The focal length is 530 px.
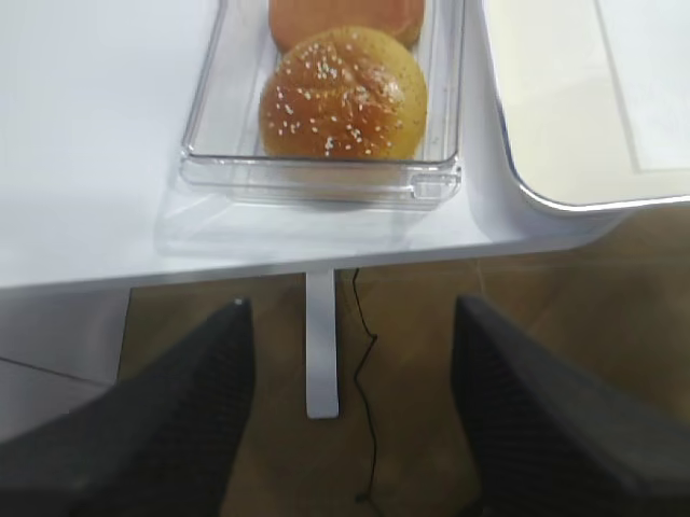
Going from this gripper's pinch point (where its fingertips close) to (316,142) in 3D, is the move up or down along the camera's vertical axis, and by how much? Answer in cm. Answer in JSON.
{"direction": "up", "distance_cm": 7.6}

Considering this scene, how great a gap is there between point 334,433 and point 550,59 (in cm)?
91.1

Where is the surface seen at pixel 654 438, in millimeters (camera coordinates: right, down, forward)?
(37, 24, 63)

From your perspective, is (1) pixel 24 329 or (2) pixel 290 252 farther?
(1) pixel 24 329

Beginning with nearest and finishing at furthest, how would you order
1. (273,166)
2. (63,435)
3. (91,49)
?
(63,435), (273,166), (91,49)

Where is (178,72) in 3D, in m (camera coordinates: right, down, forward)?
(-0.110, -0.107, 0.349)

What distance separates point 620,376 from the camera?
1.015 m

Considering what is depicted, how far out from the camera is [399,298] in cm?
114.1

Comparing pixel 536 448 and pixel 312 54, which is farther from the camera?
pixel 312 54

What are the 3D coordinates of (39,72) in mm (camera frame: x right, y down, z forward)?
(-213, -113, 370)

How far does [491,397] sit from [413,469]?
101.0 centimetres

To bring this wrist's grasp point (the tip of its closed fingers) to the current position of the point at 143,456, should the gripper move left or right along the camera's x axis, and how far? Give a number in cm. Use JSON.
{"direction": "left", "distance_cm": 2.5}

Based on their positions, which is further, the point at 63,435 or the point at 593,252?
the point at 593,252

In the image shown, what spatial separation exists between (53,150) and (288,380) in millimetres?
855

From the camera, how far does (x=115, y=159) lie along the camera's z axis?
1.078 feet

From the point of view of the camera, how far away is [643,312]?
41.59 inches

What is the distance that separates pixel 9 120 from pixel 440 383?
0.899 m

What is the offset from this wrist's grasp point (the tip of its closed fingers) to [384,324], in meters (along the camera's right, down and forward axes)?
(0.080, 0.162, 1.004)

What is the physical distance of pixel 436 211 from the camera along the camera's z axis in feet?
0.927

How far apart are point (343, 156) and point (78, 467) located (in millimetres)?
223

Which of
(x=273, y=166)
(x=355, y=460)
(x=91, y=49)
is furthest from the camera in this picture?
(x=355, y=460)

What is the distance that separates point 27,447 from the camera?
0.203 feet

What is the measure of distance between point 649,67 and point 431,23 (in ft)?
0.413

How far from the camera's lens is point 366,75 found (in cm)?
26.9

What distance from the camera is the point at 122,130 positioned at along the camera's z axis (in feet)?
1.106

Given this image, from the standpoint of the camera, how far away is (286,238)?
28.9 centimetres

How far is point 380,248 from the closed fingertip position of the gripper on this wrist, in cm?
16.0
